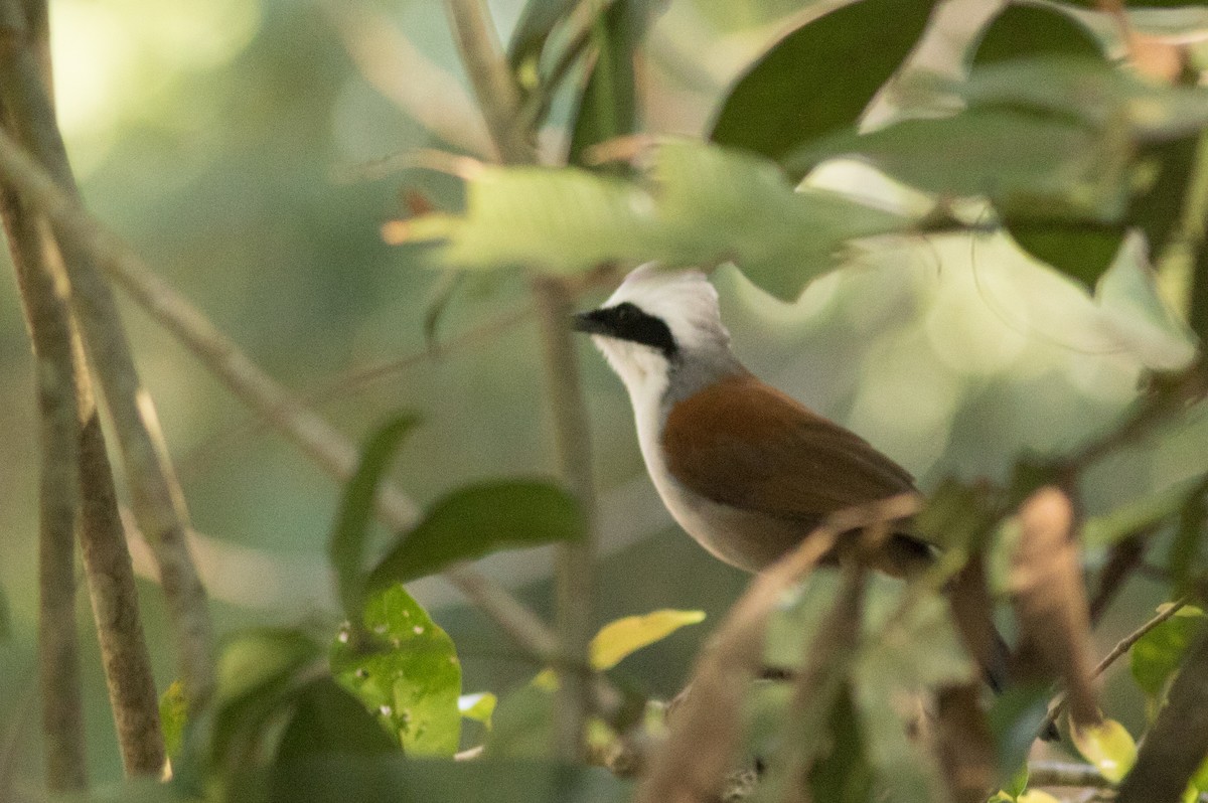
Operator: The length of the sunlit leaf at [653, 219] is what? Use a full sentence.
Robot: The overall length of the sunlit leaf at [653, 219] works out to 22.4cm.
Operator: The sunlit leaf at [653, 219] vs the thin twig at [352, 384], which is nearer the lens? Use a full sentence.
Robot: From the camera's viewpoint, the closer of the sunlit leaf at [653, 219] and the thin twig at [352, 384] is the sunlit leaf.
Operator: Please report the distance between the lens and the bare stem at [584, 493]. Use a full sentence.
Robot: The depth at the bare stem at [584, 493] is 98.8cm.
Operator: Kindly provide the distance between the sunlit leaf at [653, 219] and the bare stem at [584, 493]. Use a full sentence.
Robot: Going straight from the sunlit leaf at [653, 219] to the bare stem at [584, 493] covers 16.2cm.
